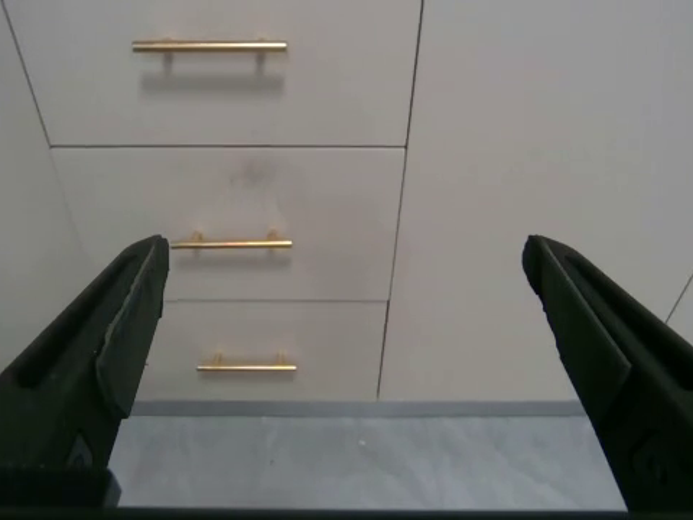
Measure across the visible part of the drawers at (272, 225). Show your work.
Physical size ≈ 40.0 cm
Edge pixels: (72, 225), (394, 225)
Apparent size = 394 - 72 = 322 px
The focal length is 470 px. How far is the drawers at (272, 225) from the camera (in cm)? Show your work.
Distance from the camera = focal length · physical size / apparent size = 470 · 40.0 / 322 = 58.4 cm
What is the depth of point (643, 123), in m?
0.503
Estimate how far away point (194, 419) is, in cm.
85.8
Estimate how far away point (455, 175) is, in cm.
54.1
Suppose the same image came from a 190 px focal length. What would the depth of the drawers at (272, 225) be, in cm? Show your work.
Distance from the camera = focal length · physical size / apparent size = 190 · 40.0 / 322 = 23.6 cm
